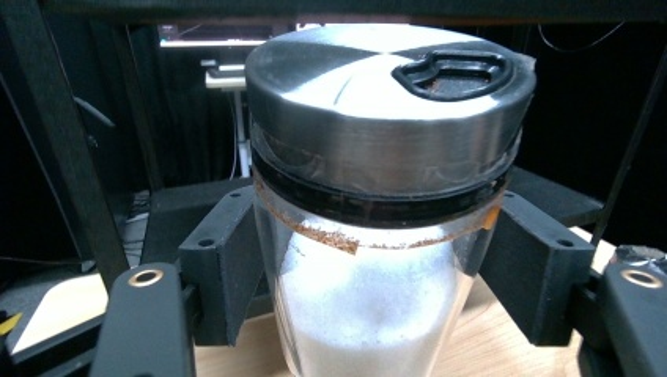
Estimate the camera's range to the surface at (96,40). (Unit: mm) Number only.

1746

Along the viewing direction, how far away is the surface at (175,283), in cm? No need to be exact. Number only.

7

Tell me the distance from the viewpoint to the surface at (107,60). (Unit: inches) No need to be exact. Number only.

71

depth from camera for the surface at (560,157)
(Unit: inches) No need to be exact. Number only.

50

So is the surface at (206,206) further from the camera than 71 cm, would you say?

no

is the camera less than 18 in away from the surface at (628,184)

no

